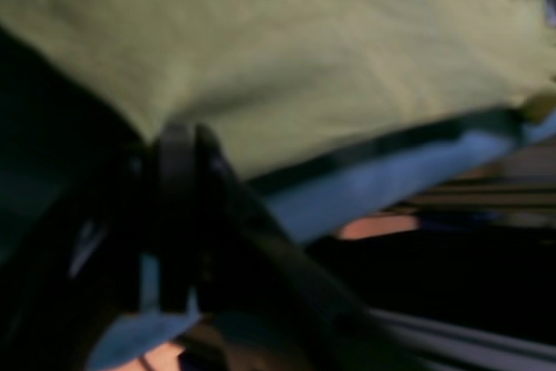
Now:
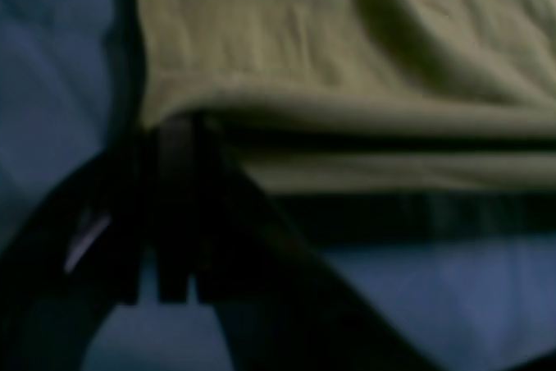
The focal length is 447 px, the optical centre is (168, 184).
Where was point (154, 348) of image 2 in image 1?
[1, 187]
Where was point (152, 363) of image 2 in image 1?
[2, 202]
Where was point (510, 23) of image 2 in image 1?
out of view
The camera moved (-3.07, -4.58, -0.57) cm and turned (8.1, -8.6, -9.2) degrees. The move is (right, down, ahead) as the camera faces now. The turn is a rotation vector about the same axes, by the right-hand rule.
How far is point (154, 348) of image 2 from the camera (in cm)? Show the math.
Same point in image 1: (1, 187)
Lens distortion: small
With the camera's turn undone = (1, 187) rotated by (-8.1, 8.6, 9.2) degrees = (70, 228)
Disparity in y = 228 − 348 = -120 px
Pixels from centre = 228 − 184 = 44 px
Depth = (focal length × move down − pixels from centre × move ahead) ÷ disparity = (447 × (-4.58) − 44 × (-0.57)) ÷ (-120) = (-2047.26 − (-25.08)) ÷ (-120) = -2022.18 ÷ (-120) = 16.9 cm
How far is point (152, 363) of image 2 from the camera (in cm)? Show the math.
Same point in image 1: (2, 202)
Lens distortion: small
With the camera's turn undone = (2, 202) rotated by (-8.1, 8.6, 9.2) degrees = (68, 243)
Disparity in y = 243 − 363 = -120 px
Pixels from centre = 243 − 184 = 59 px
Depth = (focal length × move down − pixels from centre × move ahead) ÷ disparity = (447 × (-4.58) − 59 × (-0.57)) ÷ (-120) = (-2047.26 − (-33.63)) ÷ (-120) = -2013.63 ÷ (-120) = 16.8 cm
